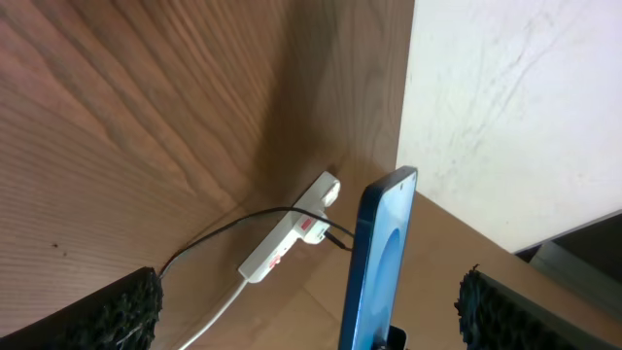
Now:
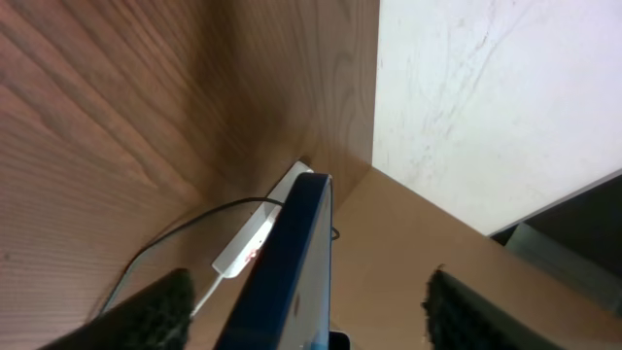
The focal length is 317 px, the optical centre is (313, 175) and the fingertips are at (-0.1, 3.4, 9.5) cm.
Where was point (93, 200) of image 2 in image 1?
[140, 205]
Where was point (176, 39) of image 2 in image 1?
[225, 57]
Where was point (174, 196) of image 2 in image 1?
[210, 203]
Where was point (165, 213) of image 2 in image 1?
[201, 219]
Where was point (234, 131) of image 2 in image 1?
[270, 143]
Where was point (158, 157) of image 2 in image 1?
[200, 167]
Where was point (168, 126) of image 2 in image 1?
[211, 138]
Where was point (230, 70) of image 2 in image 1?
[271, 86]
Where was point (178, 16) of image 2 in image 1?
[228, 36]
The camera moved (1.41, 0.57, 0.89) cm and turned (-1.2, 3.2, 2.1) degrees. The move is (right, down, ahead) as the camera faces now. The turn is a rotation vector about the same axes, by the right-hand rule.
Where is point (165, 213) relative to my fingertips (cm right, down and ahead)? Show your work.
Match in image 1: (201, 219)
Lens distortion: small
Corrected for the turn = (201, 219) rotated by (1.2, -3.2, -2.1) degrees = (183, 218)
Disparity in x = 183 − 165 = 18 px
Pixels from centre = 183 − 313 = -130 px
Depth = (focal length × move right − pixels from centre × move ahead) ÷ disparity = (317 × 1.41 − (-130) × 0.89) ÷ 18 = (446.97 − (-115.7)) ÷ 18 = 562.67 ÷ 18 = 31.3 cm
Right of the camera = (x − centre x) × depth ÷ focal length = (165 − 313) × 31.3 ÷ 317 = -14.6 cm
Down from the camera = (y − centre y) × depth ÷ focal length = (213 − 175) × 31.3 ÷ 317 = 3.8 cm
Offset = (right, down, depth) − fingertips = (-14.6, 3.8, 31.3) − (-0.1, 3.4, 9.5) = (-14.5, 0.4, 21.8) cm
Between the fingers? no
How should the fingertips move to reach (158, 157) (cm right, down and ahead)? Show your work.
Match in image 1: (200, 167)
Lens distortion: small
Corrected for the turn = (200, 167) rotated by (1.2, -3.2, -2.1) degrees = (179, 165)
Disparity in x = 179 − 158 = 21 px
Pixels from centre = 179 − 313 = -134 px
Depth = (focal length × move right − pixels from centre × move ahead) ÷ disparity = (317 × 1.41 − (-134) × 0.89) ÷ 21 = (446.97 − (-119.26)) ÷ 21 = 566.23 ÷ 21 = 27.0 cm
Right of the camera = (x − centre x) × depth ÷ focal length = (158 − 313) × 27.0 ÷ 317 = -13.2 cm
Down from the camera = (y − centre y) × depth ÷ focal length = (157 − 175) × 27.0 ÷ 317 = -1.5 cm
Offset = (right, down, depth) − fingertips = (-13.2, -1.5, 27.0) − (-0.1, 3.4, 9.5) = (-13.1, -4.9, 17.5) cm
Between the fingers? no
